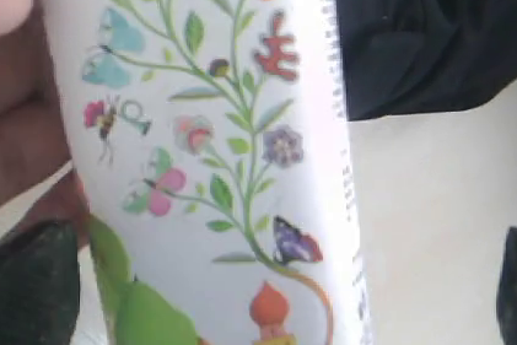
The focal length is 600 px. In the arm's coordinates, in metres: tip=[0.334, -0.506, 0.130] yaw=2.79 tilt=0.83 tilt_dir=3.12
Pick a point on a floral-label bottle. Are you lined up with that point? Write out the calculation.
Floral-label bottle: at (221, 122)
Where the gripper would land, going straight down: (299, 267)
Offset right in the image ≈ -0.015 m
Offset up in the image ≈ 0.031 m
Image right, in the arm's axes = (cos(yaw), sin(yaw)) = (cos(2.79), sin(2.79)) = (-0.939, 0.344)
Image up, in the arm's axes = (-sin(yaw), cos(yaw)) = (-0.344, -0.939)
Move = offset right × image right + offset up × image up = -0.015 × (-0.939, 0.344) + 0.031 × (-0.344, -0.939) = (0.003, -0.034) m
Target = tip + move = (0.334, -0.506) + (0.003, -0.034) = (0.337, -0.540) m
Length of the move = √(0.003² + (-0.034)²) = 0.034 m
Lined up (within 0.02 m)? 0.034 ≥ 0.02, so no
